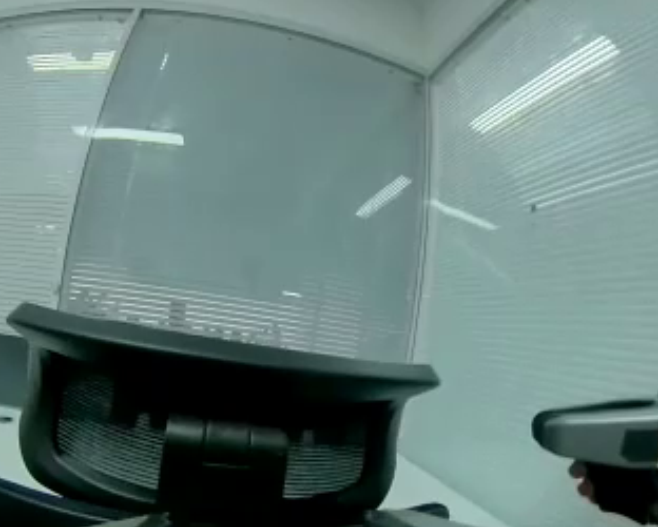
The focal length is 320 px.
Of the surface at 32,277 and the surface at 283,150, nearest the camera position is the surface at 32,277.
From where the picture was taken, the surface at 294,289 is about 108.6 centimetres away.
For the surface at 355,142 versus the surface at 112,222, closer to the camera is the surface at 112,222.
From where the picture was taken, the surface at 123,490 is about 15.7 centimetres away.
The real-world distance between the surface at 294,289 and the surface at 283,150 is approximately 51.2 centimetres.
